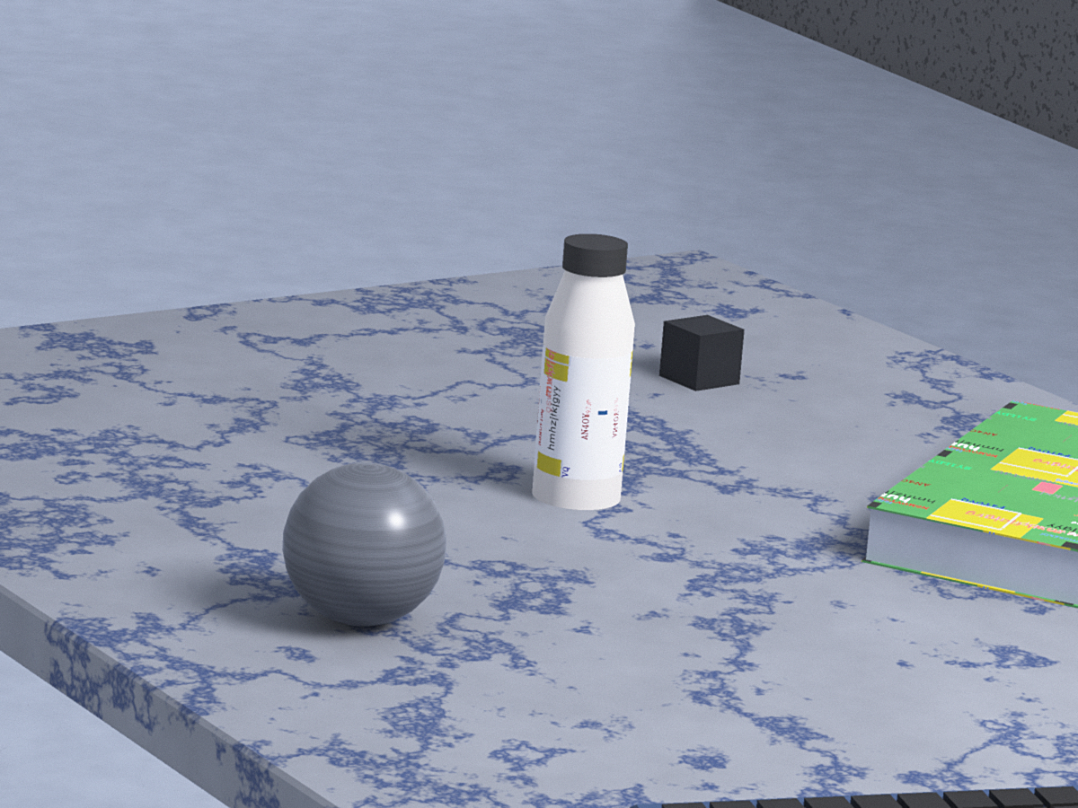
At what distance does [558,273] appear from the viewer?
232.1cm

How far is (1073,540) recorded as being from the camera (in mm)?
1832

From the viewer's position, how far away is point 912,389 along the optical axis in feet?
7.04

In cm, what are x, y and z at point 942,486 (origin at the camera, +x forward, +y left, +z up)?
(189.5, -18.9, -3.9)

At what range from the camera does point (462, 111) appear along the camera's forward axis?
584.6 centimetres

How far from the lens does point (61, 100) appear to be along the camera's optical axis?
5735mm

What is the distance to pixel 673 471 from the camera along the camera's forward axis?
197.7 cm

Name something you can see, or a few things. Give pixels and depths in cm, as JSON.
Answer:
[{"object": "bottle", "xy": [585, 378], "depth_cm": 189.1}]

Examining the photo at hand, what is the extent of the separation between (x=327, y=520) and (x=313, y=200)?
3.60 m

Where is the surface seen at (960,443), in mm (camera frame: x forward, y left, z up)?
(1963, -205, -19)

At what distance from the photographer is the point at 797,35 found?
6.55 metres

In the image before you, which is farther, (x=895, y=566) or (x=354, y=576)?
(x=895, y=566)

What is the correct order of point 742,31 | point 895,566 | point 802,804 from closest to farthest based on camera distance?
1. point 802,804
2. point 895,566
3. point 742,31

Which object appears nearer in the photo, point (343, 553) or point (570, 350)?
point (343, 553)

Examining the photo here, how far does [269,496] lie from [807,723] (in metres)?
0.34

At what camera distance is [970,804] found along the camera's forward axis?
5.074 ft

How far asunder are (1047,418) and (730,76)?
422.8cm

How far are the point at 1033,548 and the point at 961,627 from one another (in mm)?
63
